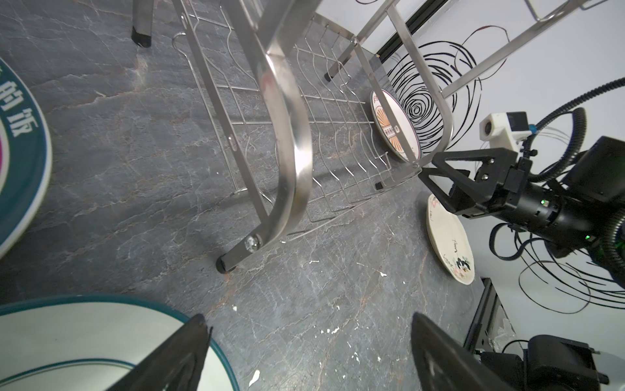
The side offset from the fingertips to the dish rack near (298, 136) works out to 0.004 m left.
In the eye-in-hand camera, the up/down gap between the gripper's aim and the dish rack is 0.068 m up.
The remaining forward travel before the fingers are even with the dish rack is 0.033 m.
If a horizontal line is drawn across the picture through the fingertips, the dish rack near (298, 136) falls above it.
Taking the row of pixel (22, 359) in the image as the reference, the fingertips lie above it.
